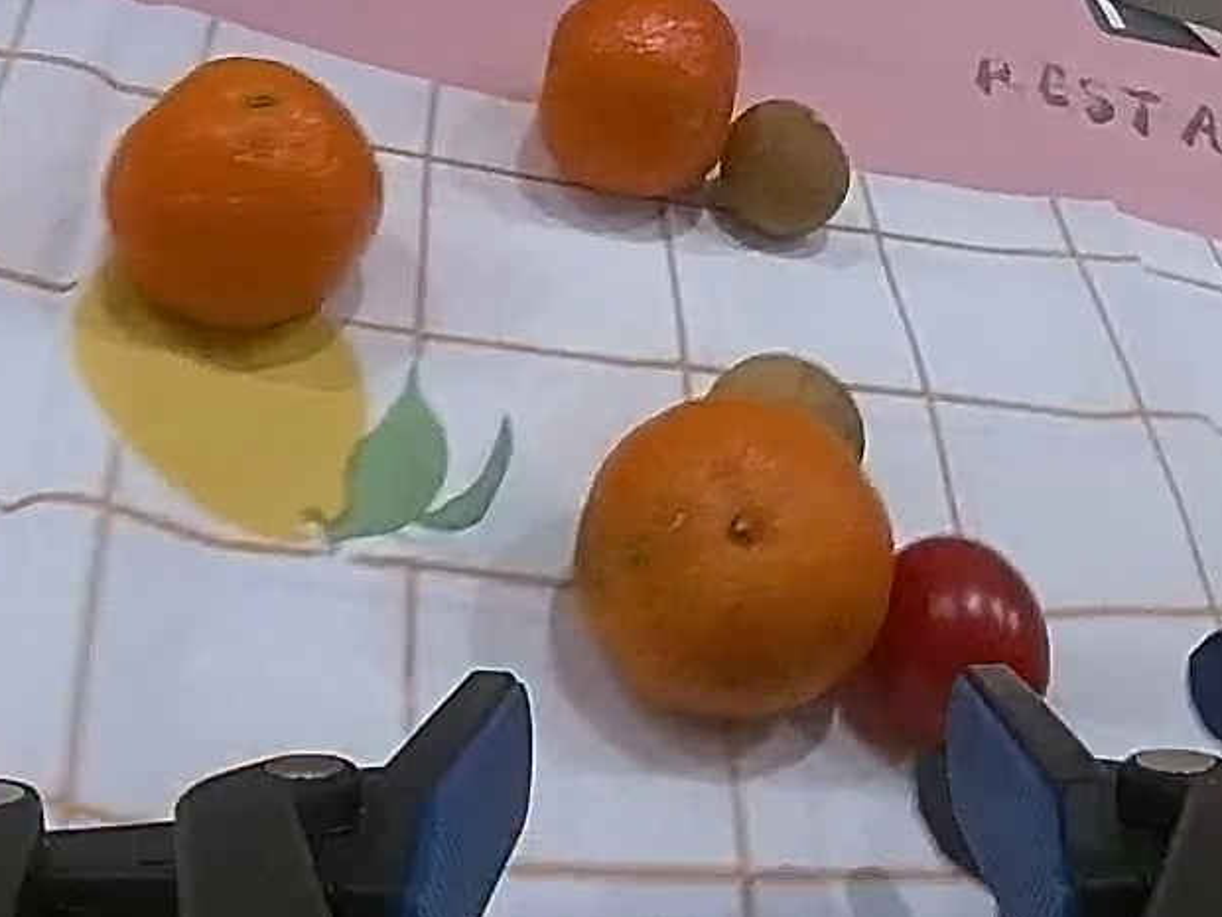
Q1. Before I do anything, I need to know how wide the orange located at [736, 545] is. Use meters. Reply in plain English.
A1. The span of the orange located at [736, 545] from edge to edge is 0.046 m.

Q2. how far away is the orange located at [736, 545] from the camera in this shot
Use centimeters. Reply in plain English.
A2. In this image, the depth of the orange located at [736, 545] is roughly 20.2 cm.

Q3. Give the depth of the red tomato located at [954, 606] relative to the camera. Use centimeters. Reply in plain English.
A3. From where the picture was taken, the red tomato located at [954, 606] is about 22.2 cm away.

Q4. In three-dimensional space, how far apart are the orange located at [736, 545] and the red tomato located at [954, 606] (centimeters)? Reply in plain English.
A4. The straight-line distance between the orange located at [736, 545] and the red tomato located at [954, 606] is 4.1 cm.

